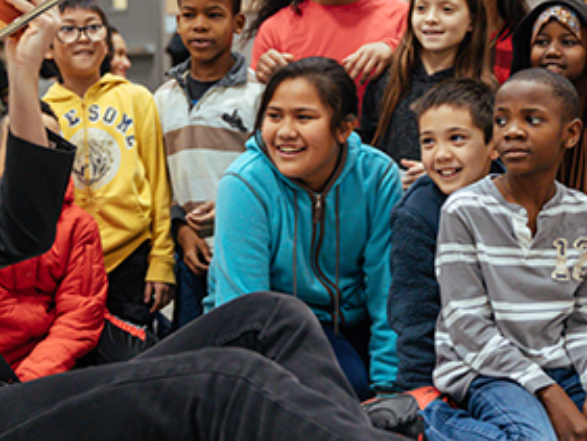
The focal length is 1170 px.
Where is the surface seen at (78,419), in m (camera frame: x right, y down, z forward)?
(-0.28, 0.26, 1.53)

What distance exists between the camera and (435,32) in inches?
119

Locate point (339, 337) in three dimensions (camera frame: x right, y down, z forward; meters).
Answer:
(0.10, 0.27, 2.74)

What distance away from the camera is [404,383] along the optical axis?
2.59 meters

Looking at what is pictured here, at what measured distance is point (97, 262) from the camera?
2.88 m

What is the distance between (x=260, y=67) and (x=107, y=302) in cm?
77

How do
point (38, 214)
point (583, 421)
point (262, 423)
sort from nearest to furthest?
point (262, 423)
point (38, 214)
point (583, 421)

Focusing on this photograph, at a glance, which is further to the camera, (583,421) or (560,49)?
(560,49)

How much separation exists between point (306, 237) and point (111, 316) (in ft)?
2.21

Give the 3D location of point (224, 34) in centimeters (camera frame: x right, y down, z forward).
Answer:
(-19, -52, 325)

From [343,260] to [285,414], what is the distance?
1.26 m

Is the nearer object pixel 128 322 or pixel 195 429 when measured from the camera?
pixel 195 429

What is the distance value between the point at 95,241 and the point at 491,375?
1.04 metres

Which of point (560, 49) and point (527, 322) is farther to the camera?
point (560, 49)

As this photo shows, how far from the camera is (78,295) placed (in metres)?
2.84

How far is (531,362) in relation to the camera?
8.01 feet

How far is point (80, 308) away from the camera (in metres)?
2.81

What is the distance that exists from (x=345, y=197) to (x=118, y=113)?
85cm

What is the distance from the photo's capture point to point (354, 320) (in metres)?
2.75

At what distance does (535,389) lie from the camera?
94.9 inches

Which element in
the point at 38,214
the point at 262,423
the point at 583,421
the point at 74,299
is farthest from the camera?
the point at 74,299

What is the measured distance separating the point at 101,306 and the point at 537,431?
1.12 meters

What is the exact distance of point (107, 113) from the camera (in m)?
3.23
